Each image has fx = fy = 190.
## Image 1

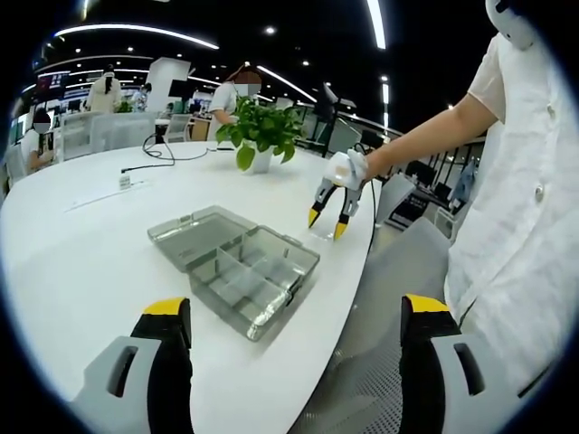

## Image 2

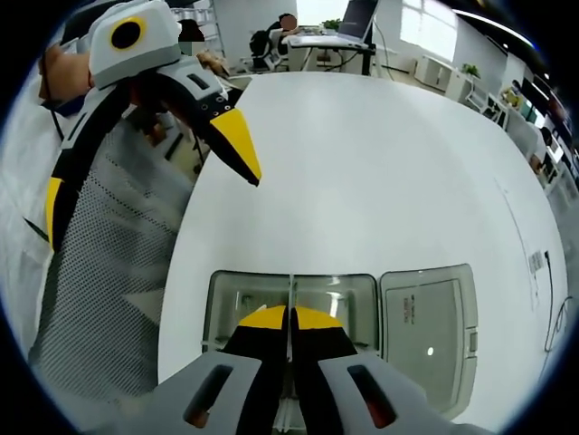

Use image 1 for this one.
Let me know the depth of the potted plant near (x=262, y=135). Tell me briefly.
Estimated at 66.3 centimeters.
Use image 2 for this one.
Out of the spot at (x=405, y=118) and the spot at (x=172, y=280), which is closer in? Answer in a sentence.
The spot at (x=172, y=280) is nearer the lens.
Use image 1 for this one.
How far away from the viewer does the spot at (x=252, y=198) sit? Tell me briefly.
Roughly 53.4 centimeters.
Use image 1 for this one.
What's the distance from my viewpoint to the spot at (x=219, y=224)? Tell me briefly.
Close to 33.6 centimeters.
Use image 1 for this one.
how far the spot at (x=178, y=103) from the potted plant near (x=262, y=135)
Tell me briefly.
roughly 355.2 centimeters
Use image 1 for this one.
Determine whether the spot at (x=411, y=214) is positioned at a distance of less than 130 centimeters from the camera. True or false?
false
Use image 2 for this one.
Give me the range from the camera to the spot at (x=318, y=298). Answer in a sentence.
The camera is 15.6 centimeters from the spot at (x=318, y=298).
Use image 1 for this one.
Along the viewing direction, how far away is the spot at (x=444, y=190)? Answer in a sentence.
The spot at (x=444, y=190) sits about 257.0 centimeters away.
